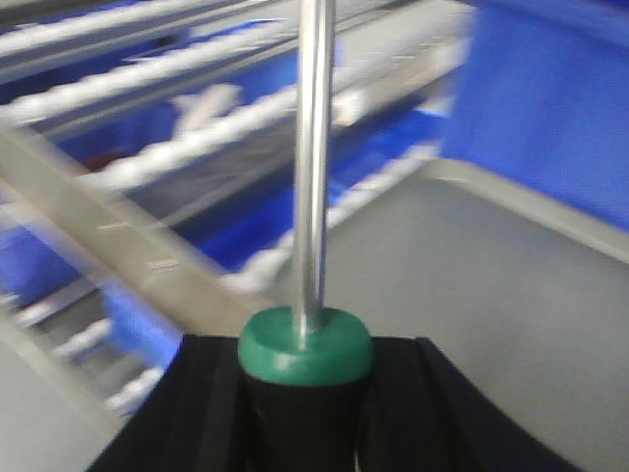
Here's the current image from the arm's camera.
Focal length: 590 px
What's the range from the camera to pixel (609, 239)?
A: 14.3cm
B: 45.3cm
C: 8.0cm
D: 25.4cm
B

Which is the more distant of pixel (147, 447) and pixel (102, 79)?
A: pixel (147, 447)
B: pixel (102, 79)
B

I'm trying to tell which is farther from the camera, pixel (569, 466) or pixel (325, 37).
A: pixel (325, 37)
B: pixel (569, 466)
A

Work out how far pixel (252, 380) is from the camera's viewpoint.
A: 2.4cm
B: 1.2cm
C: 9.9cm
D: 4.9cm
C

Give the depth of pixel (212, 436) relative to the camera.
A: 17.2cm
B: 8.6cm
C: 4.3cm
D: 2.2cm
B

